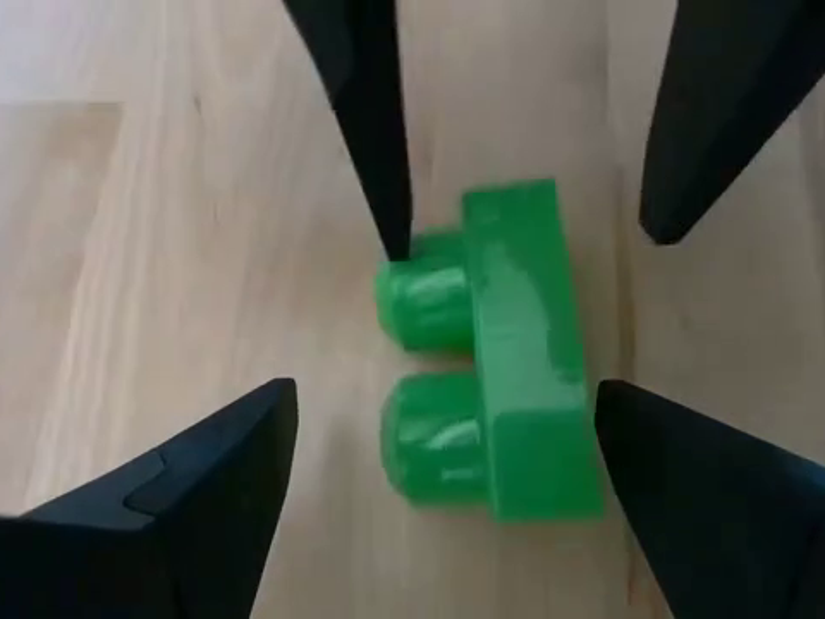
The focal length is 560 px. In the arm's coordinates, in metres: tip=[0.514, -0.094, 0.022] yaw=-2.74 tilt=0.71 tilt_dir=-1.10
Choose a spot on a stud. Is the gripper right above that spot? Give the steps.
Stud: at (416, 301)
Going straight down, the gripper lands at: (446, 412)
Offset right in the image ≈ -0.005 m
Offset up in the image ≈ 0.023 m
Image right, in the arm's axes = (cos(yaw), sin(yaw)) = (cos(-2.74), sin(-2.74)) = (-0.920, -0.391)
Image up, in the arm's axes = (-sin(yaw), cos(yaw)) = (0.391, -0.920)
Move = offset right · image right + offset up · image up = -0.005 · (-0.920, -0.391) + 0.023 · (0.391, -0.920) = (0.014, -0.019) m
Target = tip + move = (0.514, -0.094) + (0.014, -0.019) = (0.528, -0.113) m
Length of the move = √(0.014² + (-0.019)²) = 0.024 m
Lined up (within 0.02 m)? 0.024 ≥ 0.02, so no
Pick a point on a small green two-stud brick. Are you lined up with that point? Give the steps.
Small green two-stud brick: at (521, 351)
Going straight down, the gripper lands at: (446, 412)
Offset right in the image ≈ 0.013 m
Offset up in the image ≈ 0.008 m
Image right, in the arm's axes = (cos(yaw), sin(yaw)) = (cos(-2.74), sin(-2.74)) = (-0.920, -0.391)
Image up, in the arm's axes = (-sin(yaw), cos(yaw)) = (0.391, -0.920)
Move = offset right · image right + offset up · image up = 0.013 · (-0.920, -0.391) + 0.008 · (0.391, -0.920) = (-0.009, -0.012) m
Target = tip + move = (0.514, -0.094) + (-0.009, -0.012) = (0.505, -0.106) m
Length of the move = √((-0.009)² + (-0.012)²) = 0.015 m
Lined up (within 0.02 m)? 0.015 < 0.02, so yes
